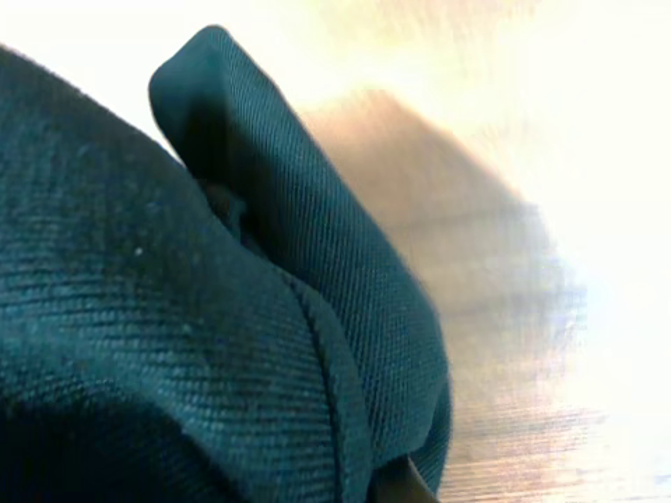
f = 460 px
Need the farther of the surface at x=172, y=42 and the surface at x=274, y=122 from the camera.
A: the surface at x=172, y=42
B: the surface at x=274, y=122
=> A
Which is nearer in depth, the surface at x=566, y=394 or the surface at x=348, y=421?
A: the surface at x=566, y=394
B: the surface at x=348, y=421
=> B
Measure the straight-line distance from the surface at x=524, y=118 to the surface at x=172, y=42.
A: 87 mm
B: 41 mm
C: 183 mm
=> C
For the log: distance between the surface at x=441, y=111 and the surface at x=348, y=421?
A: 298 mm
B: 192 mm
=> B
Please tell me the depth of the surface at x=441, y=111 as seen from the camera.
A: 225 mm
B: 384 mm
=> A
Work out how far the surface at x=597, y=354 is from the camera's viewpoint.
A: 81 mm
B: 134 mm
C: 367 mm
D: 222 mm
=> D
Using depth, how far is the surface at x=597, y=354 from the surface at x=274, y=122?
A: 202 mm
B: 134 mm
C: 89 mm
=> A
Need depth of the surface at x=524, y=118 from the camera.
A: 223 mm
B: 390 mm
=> A
